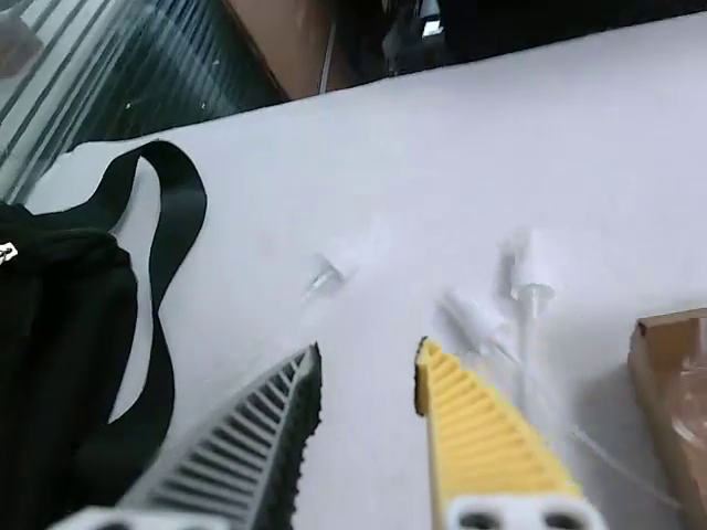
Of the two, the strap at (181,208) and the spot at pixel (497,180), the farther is the strap at (181,208).
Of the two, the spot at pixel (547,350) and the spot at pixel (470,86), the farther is the spot at pixel (470,86).
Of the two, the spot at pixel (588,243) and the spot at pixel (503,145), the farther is the spot at pixel (503,145).
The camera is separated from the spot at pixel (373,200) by 37 cm.
